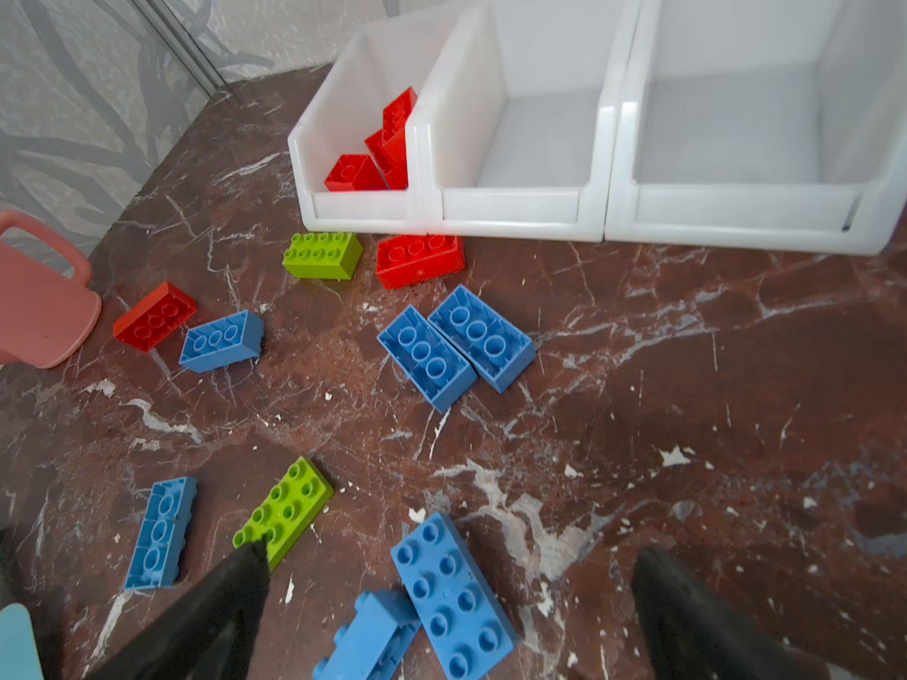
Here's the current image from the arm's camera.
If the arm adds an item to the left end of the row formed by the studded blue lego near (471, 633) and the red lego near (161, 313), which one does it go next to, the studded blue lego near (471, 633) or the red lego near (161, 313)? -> the red lego
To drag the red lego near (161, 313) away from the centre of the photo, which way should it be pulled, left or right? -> left
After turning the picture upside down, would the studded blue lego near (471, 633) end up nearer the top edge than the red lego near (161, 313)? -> yes
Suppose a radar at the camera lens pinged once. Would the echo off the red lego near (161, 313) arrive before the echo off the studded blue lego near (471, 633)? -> no
